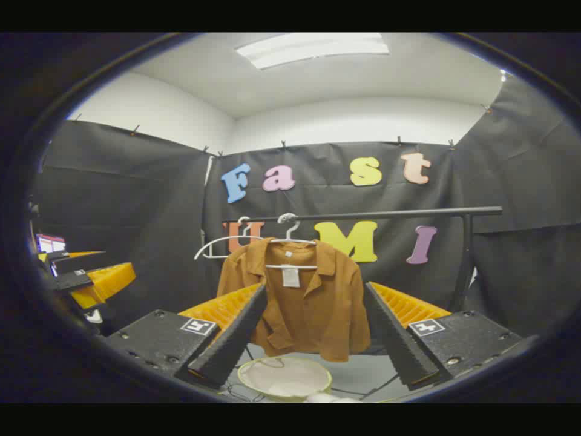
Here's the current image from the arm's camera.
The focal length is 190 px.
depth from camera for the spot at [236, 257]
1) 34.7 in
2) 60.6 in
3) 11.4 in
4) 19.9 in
4
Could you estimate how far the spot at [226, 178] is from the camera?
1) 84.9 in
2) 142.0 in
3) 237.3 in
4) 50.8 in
4
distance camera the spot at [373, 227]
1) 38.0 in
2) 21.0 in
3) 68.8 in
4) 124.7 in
1
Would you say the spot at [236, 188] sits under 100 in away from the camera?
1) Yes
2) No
1
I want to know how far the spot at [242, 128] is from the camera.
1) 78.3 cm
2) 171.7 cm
2
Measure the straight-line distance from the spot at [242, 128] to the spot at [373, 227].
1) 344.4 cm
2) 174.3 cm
2
